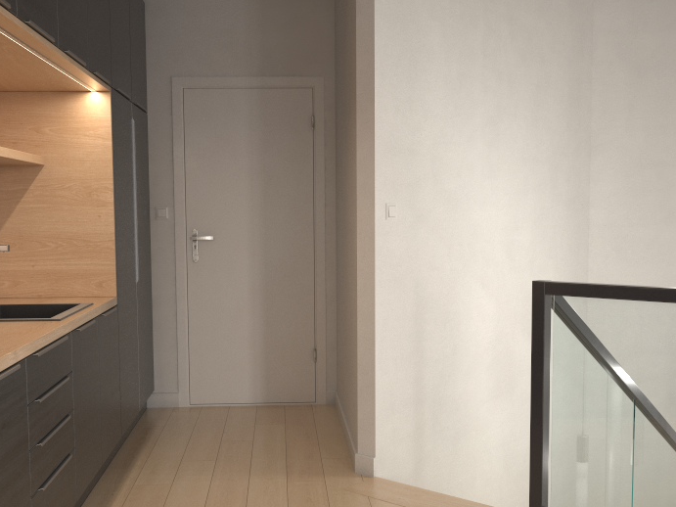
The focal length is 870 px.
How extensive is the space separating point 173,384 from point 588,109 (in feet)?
10.6

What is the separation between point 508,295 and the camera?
502 cm

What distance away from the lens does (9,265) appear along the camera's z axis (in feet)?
14.2

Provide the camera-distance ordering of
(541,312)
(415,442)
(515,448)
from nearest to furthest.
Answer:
(541,312) → (415,442) → (515,448)

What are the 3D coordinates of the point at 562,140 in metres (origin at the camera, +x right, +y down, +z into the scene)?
(1.39, -0.70, 5.45)

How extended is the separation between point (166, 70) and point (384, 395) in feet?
8.70

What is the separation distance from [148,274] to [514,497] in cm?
263

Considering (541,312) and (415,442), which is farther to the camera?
(415,442)

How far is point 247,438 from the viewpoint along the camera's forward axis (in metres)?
4.84

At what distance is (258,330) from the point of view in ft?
18.6

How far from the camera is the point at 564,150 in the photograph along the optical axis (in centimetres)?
548

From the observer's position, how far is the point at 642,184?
5788mm

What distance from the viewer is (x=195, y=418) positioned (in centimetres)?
532

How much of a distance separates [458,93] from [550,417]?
1882mm

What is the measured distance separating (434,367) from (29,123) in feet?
7.82

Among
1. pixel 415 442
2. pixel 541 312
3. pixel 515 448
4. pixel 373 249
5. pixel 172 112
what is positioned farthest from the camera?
pixel 172 112

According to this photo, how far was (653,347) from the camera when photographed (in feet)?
10.0

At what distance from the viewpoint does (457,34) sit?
4.54 meters

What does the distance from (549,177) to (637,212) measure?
85 centimetres

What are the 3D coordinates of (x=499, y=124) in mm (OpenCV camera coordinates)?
(897, -714, 4883)

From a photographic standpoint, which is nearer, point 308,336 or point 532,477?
point 532,477

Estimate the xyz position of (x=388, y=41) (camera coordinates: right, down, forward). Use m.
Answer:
(0.24, -0.99, 4.11)

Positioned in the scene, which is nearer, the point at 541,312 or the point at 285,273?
the point at 541,312
